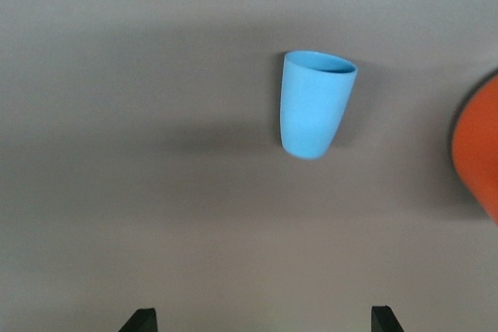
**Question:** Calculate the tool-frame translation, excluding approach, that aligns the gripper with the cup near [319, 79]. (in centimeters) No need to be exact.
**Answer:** right: 4cm, up: 14cm

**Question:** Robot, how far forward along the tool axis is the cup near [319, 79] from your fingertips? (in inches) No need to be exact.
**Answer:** 9in

